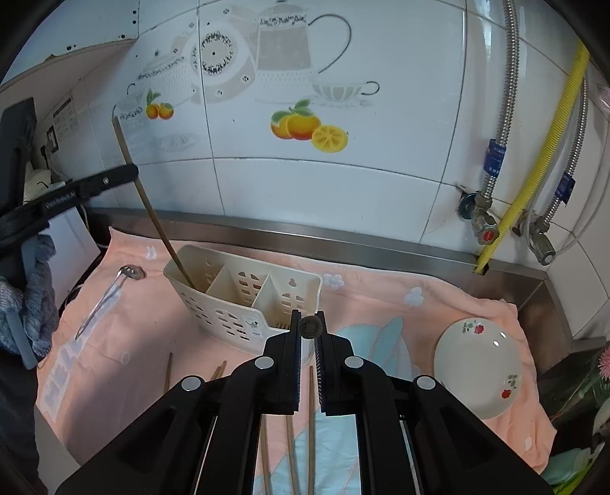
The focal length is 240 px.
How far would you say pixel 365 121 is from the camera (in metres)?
0.238

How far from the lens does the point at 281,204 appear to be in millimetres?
352

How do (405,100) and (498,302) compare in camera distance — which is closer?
(405,100)

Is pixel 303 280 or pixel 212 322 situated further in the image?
pixel 212 322

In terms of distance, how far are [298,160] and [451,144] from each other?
0.204m

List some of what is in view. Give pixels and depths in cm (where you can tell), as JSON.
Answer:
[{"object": "cream utensil caddy", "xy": [244, 300]}, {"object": "peach towel", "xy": [381, 293], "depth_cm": 37.9}, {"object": "metal spoon", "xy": [130, 272], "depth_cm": 40.3}]

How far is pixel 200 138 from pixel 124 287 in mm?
357

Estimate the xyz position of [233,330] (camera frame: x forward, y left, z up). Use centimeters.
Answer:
(28.9, 9.2, -9.4)

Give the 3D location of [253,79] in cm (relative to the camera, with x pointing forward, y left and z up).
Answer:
(22.3, 6.3, 22.3)

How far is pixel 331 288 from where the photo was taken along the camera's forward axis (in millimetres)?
408

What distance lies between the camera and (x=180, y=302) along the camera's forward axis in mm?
391

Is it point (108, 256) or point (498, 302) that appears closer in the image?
point (498, 302)

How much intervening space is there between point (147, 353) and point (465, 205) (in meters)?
0.548

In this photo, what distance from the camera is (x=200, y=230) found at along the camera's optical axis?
395 millimetres

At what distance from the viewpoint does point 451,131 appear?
212mm

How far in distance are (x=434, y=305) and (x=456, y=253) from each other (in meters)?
0.101

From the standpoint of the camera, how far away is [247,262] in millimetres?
283

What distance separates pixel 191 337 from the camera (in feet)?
1.130
